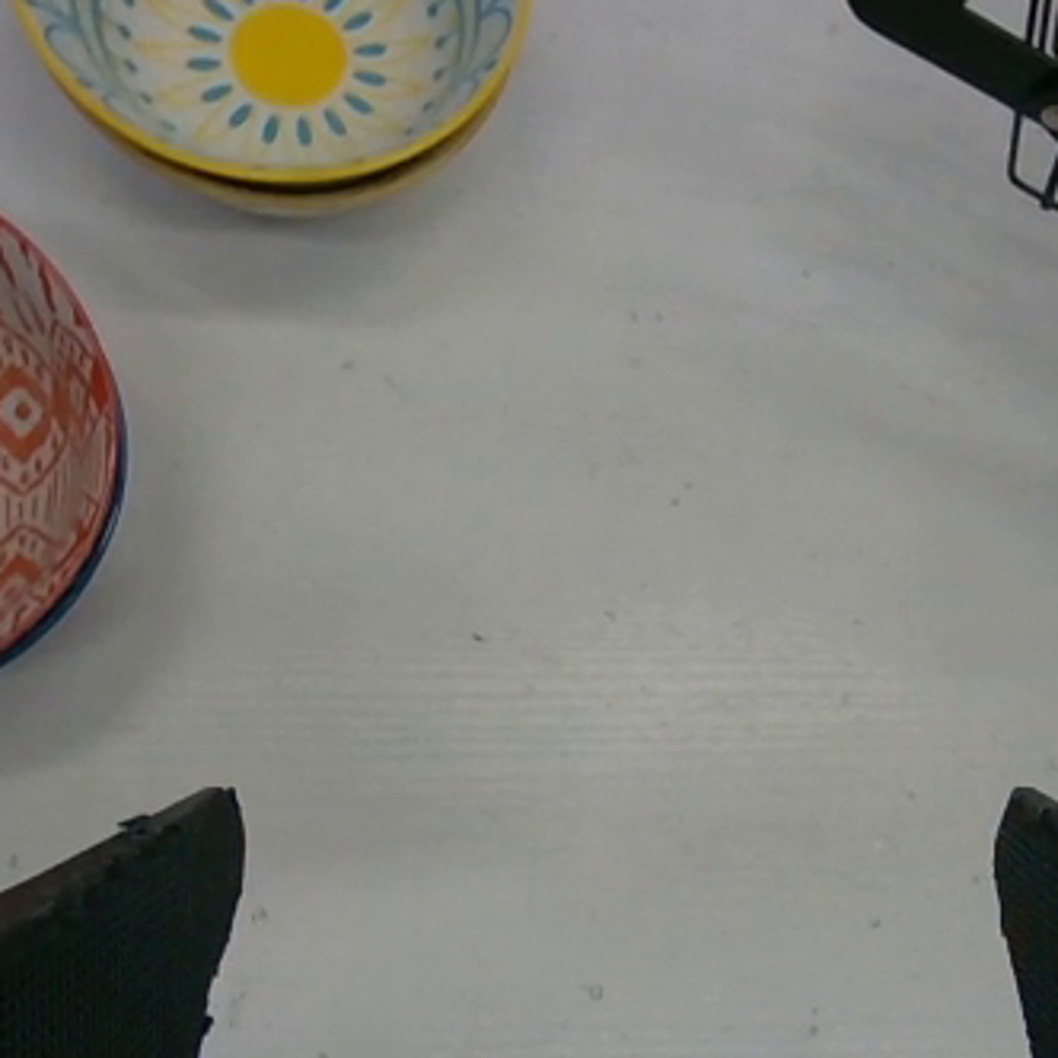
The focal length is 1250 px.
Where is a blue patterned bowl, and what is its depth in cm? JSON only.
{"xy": [288, 39], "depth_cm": 34.1}
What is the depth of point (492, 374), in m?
0.364
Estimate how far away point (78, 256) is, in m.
0.338
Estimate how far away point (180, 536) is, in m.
0.333
